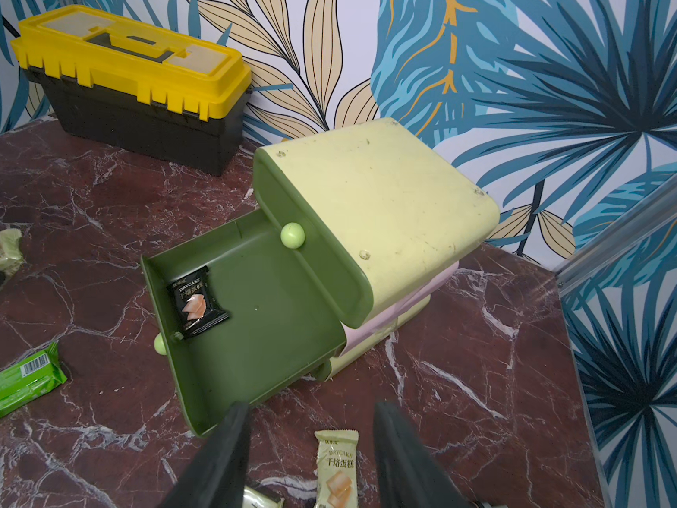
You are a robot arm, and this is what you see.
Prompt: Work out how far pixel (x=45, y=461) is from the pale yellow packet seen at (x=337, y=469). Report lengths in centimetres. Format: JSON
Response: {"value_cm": 30.3}

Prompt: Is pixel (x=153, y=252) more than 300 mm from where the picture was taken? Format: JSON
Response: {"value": true}

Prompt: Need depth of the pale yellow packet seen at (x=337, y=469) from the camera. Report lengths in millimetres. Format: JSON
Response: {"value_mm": 329}

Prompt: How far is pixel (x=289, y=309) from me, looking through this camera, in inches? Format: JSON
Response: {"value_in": 14.2}

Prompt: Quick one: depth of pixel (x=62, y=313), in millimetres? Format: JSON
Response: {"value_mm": 351}

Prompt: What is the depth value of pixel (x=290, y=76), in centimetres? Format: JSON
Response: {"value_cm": 58.1}

